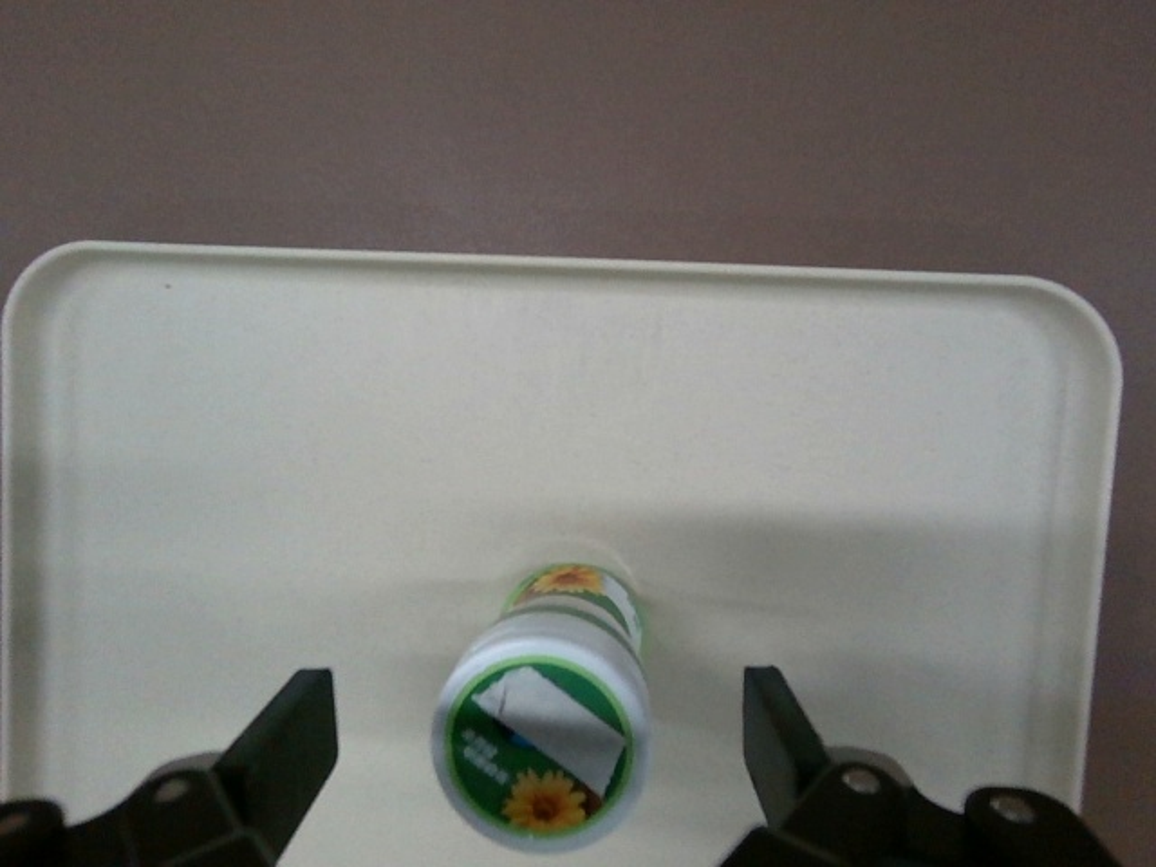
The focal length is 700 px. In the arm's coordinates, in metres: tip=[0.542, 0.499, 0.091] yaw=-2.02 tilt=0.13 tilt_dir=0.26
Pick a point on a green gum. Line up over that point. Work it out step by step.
Green gum: pixel (544, 741)
Going straight down, the gripper lands at: (550, 653)
Gap right in the picture ≈ -0.002 m
Gap up in the picture ≈ -0.022 m
Picture right, in the arm's axes = (cos(yaw), sin(yaw)) = (cos(-2.02), sin(-2.02)) = (-0.434, -0.901)
Picture up, in the arm's axes = (-sin(yaw), cos(yaw)) = (0.901, -0.434)
Move = gap right × picture right + gap up × picture up = -0.002 × (-0.434, -0.901) + (-0.022) × (0.901, -0.434) = (-0.019, 0.011) m
Goal = tip + move = (0.542, 0.499) + (-0.019, 0.011) = (0.523, 0.510) m
Distance to move = √((-0.019)² + 0.011²) = 0.022 m
Lined up before moving (within 0.02 m)? 0.022 ≥ 0.02, so no
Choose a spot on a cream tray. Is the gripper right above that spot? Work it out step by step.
Cream tray: pixel (219, 454)
Going straight down, the gripper lands at: (550, 653)
Gap right in the picture ≈ -0.134 m
Gap up in the picture ≈ 0.045 m
Picture right, in the arm's axes = (cos(yaw), sin(yaw)) = (cos(-2.02), sin(-2.02)) = (-0.434, -0.901)
Picture up, in the arm's axes = (-sin(yaw), cos(yaw)) = (0.901, -0.434)
Move = gap right × picture right + gap up × picture up = -0.134 × (-0.434, -0.901) + 0.045 × (0.901, -0.434) = (0.099, 0.101) m
Goal = tip + move = (0.542, 0.499) + (0.099, 0.101) = (0.641, 0.600) m
Distance to move = √(0.099² + 0.101²) = 0.141 m
Lined up (within 0.02 m)? 0.141 ≥ 0.02, so no
